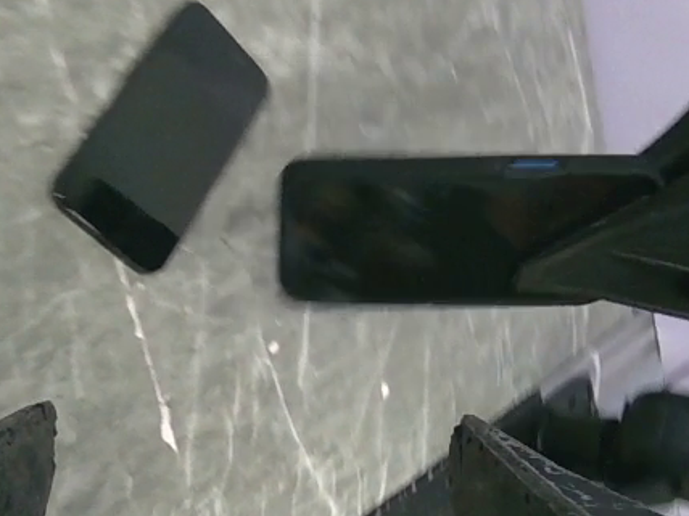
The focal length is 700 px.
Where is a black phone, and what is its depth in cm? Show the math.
Pixel: (137, 177)
Opposite edges: (113, 99), (219, 173)
Size in pixels = √((219 − 113)² + (173 − 99)²) = 129 px
True size ≈ 6.8 cm
Depth = focal length × true size ÷ size in pixels = 700 × 6.8 ÷ 129 = 36.9 cm
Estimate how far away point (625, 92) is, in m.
0.737
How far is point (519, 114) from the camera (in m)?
0.619
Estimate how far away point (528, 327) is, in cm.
61.9
